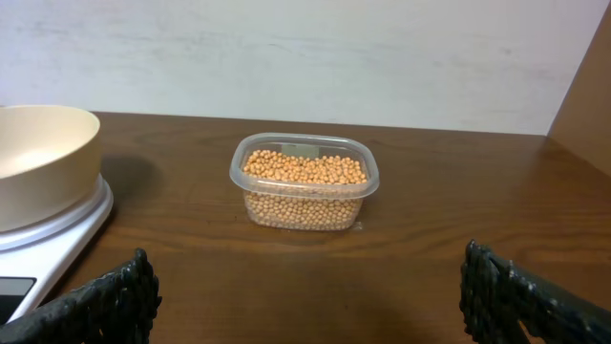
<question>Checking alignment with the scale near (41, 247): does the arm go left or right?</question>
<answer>Left</answer>
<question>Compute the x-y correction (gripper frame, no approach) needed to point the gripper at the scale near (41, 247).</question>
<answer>Left by 9.3 inches / down by 4.2 inches</answer>
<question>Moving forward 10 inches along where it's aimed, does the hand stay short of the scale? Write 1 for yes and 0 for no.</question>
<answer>0</answer>
